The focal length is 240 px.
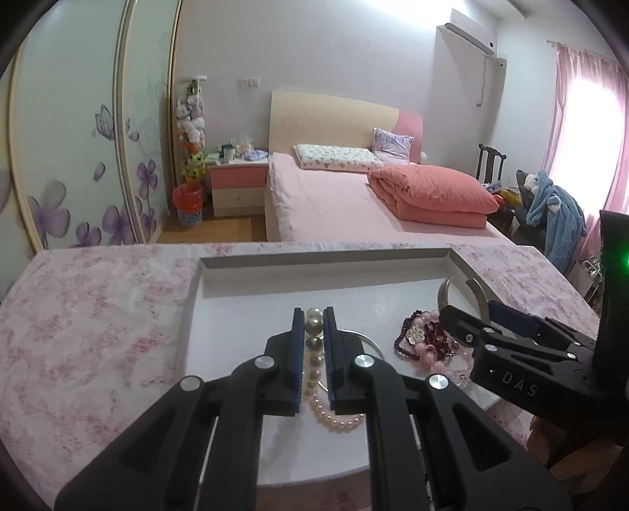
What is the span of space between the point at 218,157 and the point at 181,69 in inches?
36.23

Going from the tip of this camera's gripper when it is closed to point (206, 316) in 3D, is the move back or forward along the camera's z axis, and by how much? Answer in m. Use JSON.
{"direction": "forward", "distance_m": 0.080}

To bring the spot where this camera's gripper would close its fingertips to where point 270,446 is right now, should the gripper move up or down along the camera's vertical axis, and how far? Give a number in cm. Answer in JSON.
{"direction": "down", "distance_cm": 9.4}

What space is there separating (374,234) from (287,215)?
397mm

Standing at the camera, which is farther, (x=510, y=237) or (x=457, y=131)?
(x=457, y=131)

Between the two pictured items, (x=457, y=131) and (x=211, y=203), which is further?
(x=457, y=131)

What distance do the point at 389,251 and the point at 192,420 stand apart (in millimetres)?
271

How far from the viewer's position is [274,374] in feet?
0.241

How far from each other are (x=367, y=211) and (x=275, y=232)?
0.473 metres

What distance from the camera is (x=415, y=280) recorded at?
287mm

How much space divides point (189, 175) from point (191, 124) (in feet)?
1.396

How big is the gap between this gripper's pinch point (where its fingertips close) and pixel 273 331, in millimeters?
92

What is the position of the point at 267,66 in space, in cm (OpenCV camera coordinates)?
(-38.0, -157.1, 151.6)

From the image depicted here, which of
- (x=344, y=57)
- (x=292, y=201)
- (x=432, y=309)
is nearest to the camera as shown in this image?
(x=432, y=309)

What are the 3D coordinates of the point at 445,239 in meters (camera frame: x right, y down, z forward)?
(0.650, -0.086, 1.063)

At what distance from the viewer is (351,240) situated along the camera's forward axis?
0.955 metres

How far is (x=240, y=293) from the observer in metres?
0.239

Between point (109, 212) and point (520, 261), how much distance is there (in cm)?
163.9

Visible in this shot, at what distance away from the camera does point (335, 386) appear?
7.1 centimetres

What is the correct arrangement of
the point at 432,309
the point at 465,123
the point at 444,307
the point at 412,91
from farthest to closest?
the point at 465,123, the point at 412,91, the point at 432,309, the point at 444,307

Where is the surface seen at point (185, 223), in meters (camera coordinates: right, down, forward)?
(-1.002, -0.257, 1.698)

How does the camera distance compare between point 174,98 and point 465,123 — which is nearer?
point 174,98

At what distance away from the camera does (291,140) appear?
187.9 cm

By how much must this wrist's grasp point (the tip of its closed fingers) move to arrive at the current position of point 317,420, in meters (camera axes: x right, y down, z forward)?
(0.003, 0.082, 0.014)

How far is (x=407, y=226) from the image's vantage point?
3.691ft

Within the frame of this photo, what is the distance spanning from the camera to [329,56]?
1.540 metres

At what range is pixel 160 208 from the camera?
160.5cm
